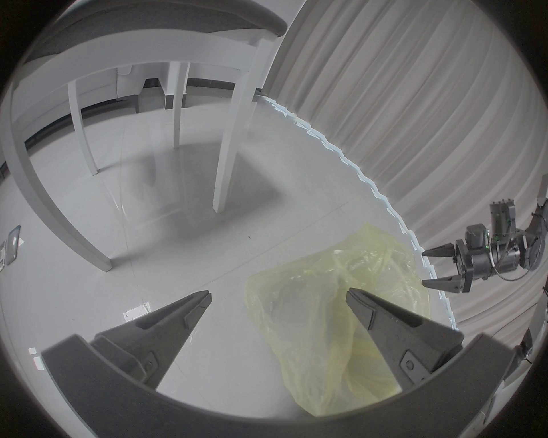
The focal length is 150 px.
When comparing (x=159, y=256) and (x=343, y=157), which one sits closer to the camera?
(x=159, y=256)

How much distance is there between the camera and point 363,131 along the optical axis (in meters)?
0.986

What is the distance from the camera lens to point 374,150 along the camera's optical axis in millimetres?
1020

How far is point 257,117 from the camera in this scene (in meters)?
1.019

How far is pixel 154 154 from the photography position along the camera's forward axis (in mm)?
442

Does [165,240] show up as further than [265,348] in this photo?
Yes

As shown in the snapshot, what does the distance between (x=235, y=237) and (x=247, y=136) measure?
25.17 inches

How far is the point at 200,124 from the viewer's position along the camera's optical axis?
668mm

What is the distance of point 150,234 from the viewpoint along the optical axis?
305 millimetres

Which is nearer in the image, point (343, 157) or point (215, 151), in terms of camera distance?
point (215, 151)

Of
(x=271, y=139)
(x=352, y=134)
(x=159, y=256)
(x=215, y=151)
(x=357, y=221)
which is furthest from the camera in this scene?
(x=352, y=134)

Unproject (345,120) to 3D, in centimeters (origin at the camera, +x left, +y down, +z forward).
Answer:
(-61.4, -86.1, 104.4)

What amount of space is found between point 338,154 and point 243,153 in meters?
0.976

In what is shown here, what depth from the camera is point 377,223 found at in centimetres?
79.4

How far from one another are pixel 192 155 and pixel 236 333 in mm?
609

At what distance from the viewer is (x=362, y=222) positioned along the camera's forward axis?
72.0 centimetres

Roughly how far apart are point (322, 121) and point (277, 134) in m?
0.630

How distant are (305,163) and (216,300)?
0.801m

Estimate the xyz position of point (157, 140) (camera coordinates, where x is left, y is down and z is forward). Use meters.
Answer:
(0.503, -0.344, 0.484)

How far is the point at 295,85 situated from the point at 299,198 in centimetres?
147.5

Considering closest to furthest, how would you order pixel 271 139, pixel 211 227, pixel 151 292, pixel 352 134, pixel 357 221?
pixel 151 292 → pixel 211 227 → pixel 357 221 → pixel 271 139 → pixel 352 134

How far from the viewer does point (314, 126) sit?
127.8 centimetres

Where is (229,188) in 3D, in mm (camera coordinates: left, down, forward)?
(154, -108, 490)
